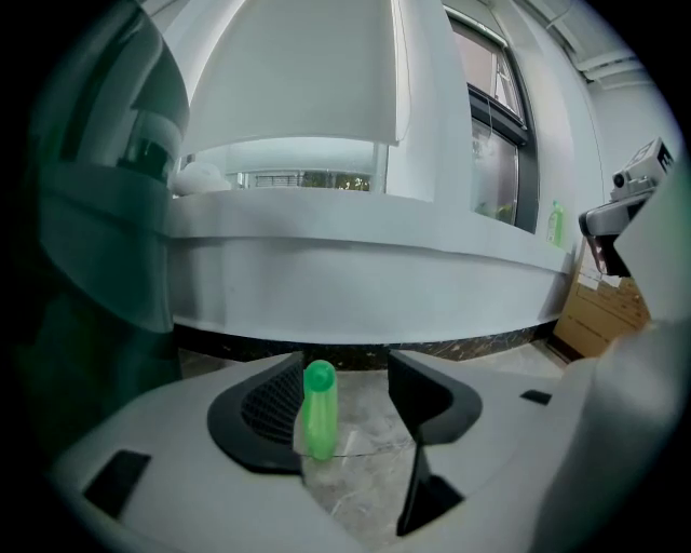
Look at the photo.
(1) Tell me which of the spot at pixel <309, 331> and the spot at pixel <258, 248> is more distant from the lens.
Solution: the spot at pixel <309, 331>
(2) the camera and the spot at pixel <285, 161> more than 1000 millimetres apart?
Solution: nope
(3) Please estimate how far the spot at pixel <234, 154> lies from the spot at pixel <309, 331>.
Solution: 886 millimetres
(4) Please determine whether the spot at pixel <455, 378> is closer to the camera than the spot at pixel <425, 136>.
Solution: yep
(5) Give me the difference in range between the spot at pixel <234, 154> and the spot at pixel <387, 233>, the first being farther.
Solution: 299 millimetres
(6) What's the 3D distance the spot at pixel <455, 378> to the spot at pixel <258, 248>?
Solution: 351 millimetres
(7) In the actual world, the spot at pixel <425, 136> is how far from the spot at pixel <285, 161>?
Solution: 625 millimetres
